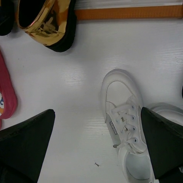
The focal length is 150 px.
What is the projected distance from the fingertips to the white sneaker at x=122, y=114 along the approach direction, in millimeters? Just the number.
66
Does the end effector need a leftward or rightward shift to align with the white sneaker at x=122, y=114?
right
